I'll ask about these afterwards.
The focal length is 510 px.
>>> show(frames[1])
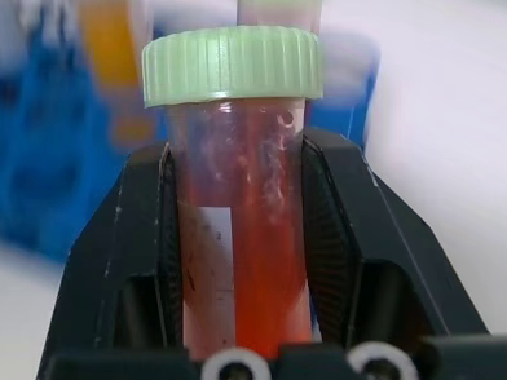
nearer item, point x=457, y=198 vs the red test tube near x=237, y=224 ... The red test tube near x=237, y=224.
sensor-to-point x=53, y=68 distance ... 232 millimetres.
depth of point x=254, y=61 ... 84 millimetres.
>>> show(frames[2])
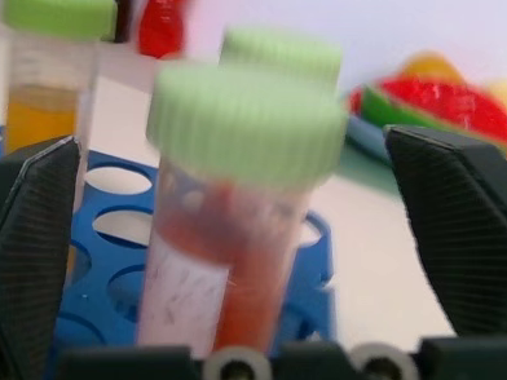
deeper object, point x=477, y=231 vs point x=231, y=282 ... Point x=231, y=282.
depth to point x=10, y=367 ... 67 millimetres.
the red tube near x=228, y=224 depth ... 93 millimetres.
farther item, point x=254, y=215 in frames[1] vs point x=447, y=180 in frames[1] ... Point x=447, y=180 in frames[1].
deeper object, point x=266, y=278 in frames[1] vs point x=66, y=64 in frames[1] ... Point x=66, y=64 in frames[1].
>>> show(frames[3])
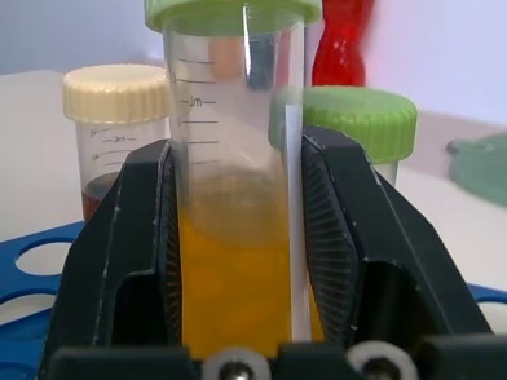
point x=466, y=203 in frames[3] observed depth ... 374 millimetres.
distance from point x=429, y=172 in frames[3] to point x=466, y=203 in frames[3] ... 57 millimetres.
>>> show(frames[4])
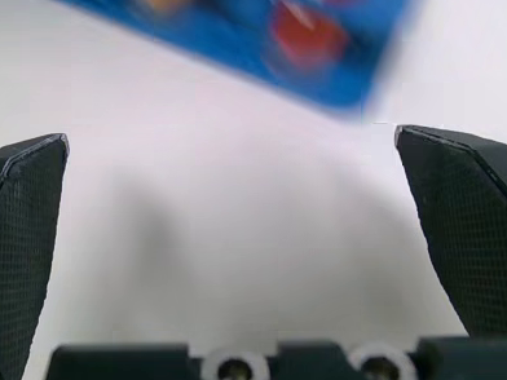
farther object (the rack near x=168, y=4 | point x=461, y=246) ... The rack near x=168, y=4.
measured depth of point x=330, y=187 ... 176 millimetres.
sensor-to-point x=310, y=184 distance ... 176 millimetres.
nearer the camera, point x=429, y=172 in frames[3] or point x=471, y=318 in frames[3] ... Point x=471, y=318 in frames[3].
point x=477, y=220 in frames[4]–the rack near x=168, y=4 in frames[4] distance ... 167 millimetres.
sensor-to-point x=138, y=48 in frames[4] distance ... 211 millimetres.
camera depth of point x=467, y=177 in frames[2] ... 80 millimetres.
